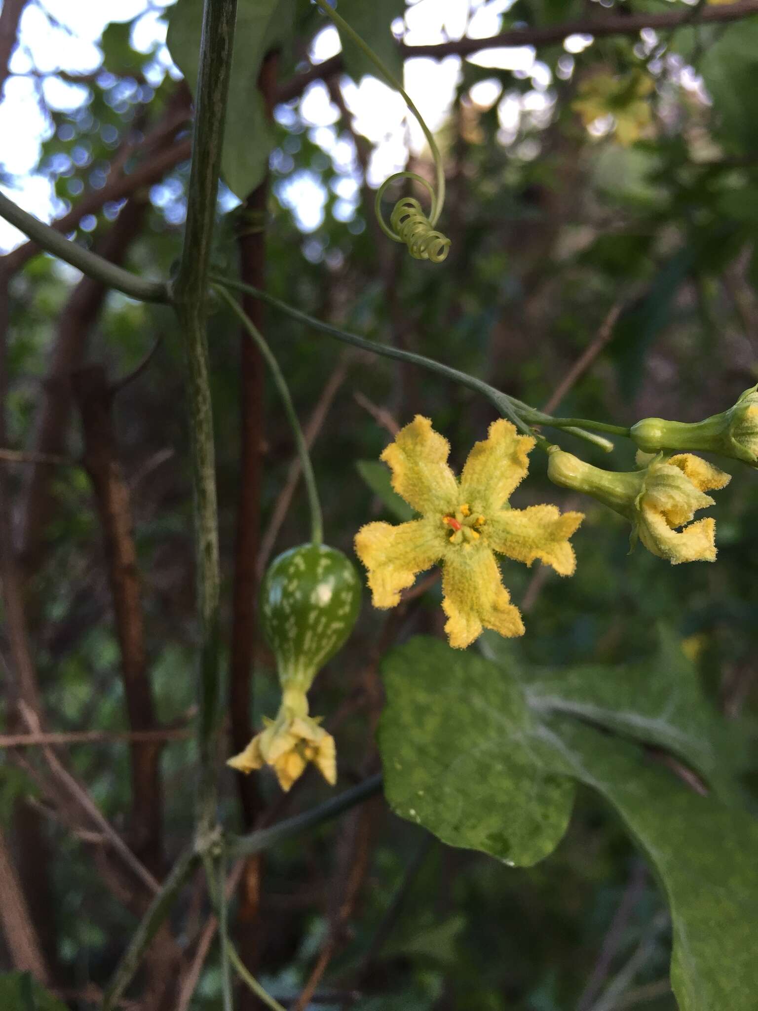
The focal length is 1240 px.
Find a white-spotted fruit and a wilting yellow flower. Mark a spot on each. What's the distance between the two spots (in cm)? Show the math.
White-spotted fruit: pixel (308, 609), depth ≈ 11.8 cm
Wilting yellow flower: pixel (463, 528), depth ≈ 11.1 cm
Offset in the image plane ≈ 1.6 cm
Depth offset = 11.8 − 11.1 = 0.7 cm
Total distance = √(offset in the image plane² + depth offset²) = √(1.6² + 0.7²) = 1.7 cm
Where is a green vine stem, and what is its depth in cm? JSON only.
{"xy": [438, 368], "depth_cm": 10.0}
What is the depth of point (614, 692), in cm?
16.0
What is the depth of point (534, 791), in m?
0.127
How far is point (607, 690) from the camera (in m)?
0.159
